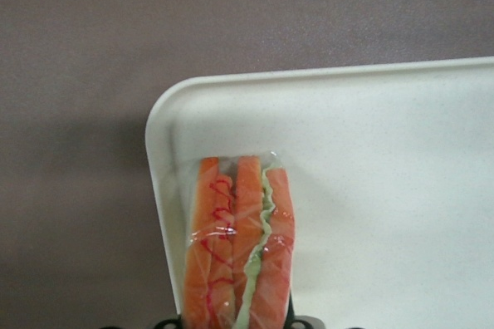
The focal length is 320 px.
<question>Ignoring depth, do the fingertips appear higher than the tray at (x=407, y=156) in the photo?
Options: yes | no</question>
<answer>no</answer>
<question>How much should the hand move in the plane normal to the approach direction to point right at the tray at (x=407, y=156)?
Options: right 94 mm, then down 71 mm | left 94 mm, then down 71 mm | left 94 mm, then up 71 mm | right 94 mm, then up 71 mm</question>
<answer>right 94 mm, then up 71 mm</answer>
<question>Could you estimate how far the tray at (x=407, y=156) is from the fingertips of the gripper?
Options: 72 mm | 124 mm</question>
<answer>124 mm</answer>
